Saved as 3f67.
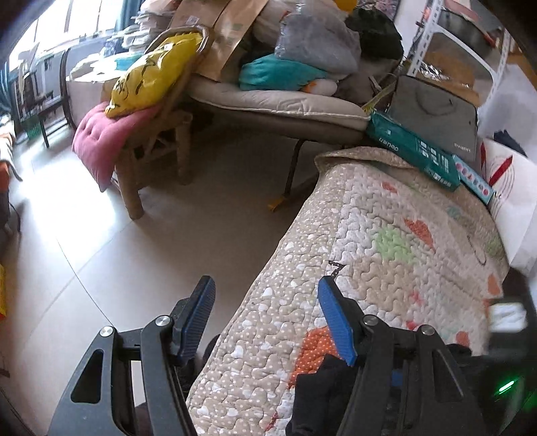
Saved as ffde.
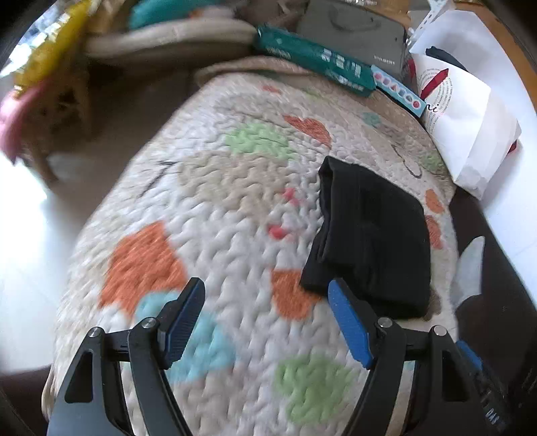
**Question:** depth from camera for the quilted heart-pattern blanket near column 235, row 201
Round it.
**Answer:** 0.21m

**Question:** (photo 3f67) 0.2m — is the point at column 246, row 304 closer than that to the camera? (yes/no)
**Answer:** no

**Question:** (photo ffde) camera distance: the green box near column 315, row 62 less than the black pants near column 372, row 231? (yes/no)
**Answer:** no

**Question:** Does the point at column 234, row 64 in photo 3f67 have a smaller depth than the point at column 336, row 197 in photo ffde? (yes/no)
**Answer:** no

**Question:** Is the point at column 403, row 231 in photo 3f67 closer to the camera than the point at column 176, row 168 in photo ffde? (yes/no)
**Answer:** no

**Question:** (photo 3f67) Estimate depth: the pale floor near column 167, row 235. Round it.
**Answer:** 0.63m

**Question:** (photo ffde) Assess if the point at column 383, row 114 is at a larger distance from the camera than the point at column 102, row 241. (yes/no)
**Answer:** yes

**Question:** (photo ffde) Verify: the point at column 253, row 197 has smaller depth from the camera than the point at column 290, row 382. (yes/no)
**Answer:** no

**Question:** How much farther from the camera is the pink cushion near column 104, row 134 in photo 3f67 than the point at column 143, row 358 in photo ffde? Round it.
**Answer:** 0.34m

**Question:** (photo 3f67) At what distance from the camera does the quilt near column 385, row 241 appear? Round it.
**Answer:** 0.31m

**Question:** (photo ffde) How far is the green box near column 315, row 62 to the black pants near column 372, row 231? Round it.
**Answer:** 0.44m

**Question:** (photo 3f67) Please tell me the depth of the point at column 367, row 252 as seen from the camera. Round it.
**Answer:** 0.29m

